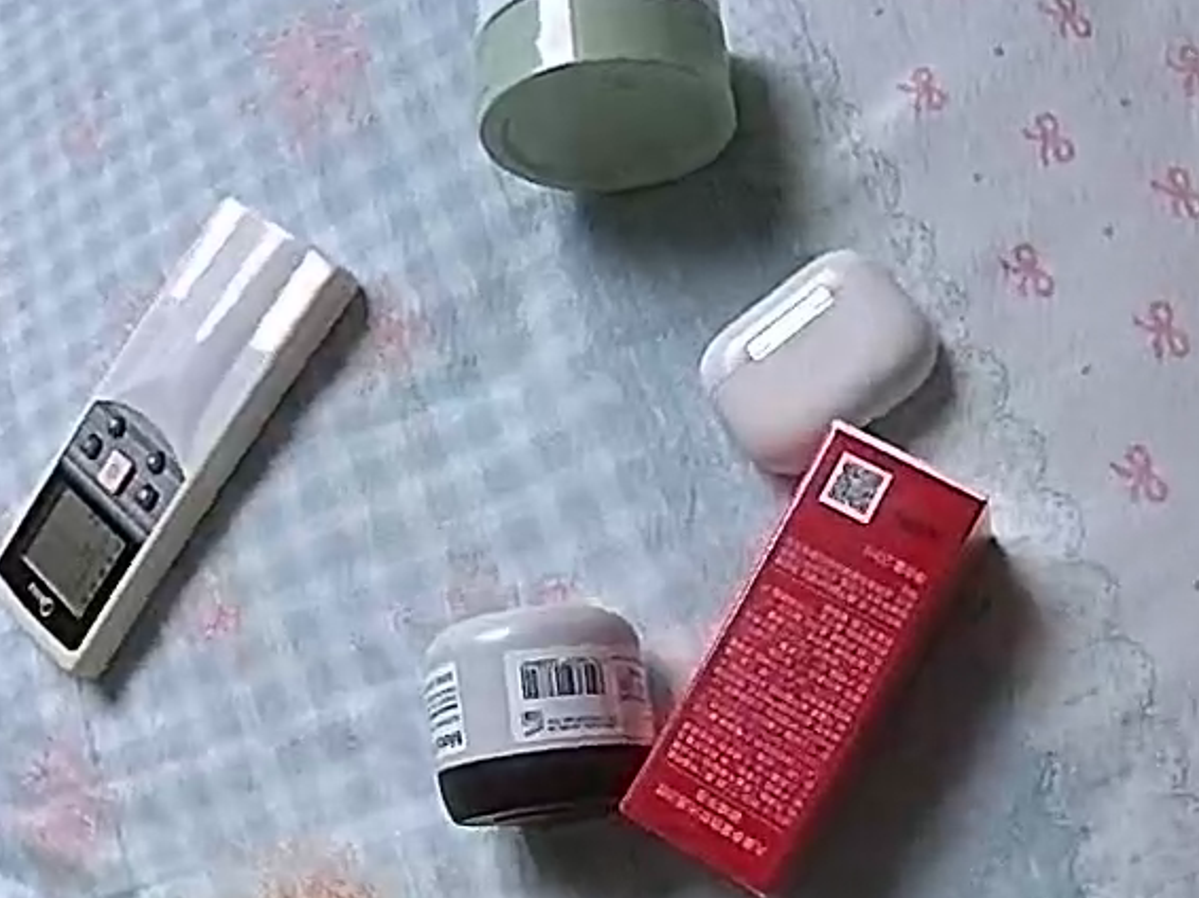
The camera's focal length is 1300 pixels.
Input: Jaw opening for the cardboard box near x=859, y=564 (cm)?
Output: The span of the cardboard box near x=859, y=564 from edge to edge is 4 centimeters.
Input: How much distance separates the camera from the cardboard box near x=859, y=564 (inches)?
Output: The estimated depth of the cardboard box near x=859, y=564 from the camera is 11 inches.
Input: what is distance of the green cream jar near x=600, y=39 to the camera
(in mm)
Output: Relative to the camera, the green cream jar near x=600, y=39 sits at a depth of 300 millimeters.
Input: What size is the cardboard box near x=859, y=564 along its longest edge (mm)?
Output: The longest side of the cardboard box near x=859, y=564 is approximately 103 millimeters.
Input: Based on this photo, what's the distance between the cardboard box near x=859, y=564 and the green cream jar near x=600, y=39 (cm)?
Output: The estimated distance from the green cream jar near x=600, y=39 to the cardboard box near x=859, y=564 is 14 centimeters.
